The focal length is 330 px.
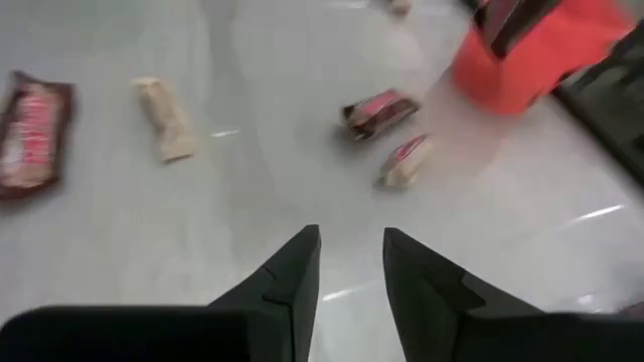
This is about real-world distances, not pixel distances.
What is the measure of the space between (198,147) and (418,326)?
0.721ft

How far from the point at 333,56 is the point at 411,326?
0.334m

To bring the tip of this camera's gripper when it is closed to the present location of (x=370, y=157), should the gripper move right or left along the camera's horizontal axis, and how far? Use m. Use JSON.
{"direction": "right", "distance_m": 0.033}

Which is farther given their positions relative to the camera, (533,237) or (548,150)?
(548,150)

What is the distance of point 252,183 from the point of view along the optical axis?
0.807 ft

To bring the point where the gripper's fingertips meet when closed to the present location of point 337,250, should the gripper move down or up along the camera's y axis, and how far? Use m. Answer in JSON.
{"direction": "down", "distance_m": 0.029}

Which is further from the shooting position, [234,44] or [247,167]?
[234,44]

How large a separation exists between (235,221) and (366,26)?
0.323 m

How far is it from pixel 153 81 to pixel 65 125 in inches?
2.68

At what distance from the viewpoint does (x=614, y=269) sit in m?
0.284

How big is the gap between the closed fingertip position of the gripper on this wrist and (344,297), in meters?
0.118

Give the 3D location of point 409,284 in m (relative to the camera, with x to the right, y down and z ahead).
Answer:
(0.022, 0.025, 0.082)

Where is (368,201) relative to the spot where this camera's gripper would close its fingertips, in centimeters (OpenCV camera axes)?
(2.7, -0.3, 15.4)

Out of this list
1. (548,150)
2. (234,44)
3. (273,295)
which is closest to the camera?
(273,295)

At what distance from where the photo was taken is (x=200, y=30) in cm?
33.4

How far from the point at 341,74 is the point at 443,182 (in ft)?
0.506

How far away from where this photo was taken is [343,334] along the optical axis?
0.200 metres

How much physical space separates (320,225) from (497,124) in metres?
0.258

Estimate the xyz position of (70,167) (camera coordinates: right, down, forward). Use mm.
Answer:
(-168, -10, 218)

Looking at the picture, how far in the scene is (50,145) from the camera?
0.668 ft

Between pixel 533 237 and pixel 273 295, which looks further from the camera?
pixel 533 237

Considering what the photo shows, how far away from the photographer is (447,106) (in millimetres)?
364

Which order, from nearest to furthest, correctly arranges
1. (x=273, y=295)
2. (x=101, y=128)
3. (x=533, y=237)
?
(x=273, y=295), (x=101, y=128), (x=533, y=237)

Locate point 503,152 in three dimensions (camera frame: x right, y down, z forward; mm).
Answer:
(191, -32, 343)

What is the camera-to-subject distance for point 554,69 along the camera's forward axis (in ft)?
1.061

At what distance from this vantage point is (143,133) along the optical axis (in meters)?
0.247

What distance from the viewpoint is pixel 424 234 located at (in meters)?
0.258
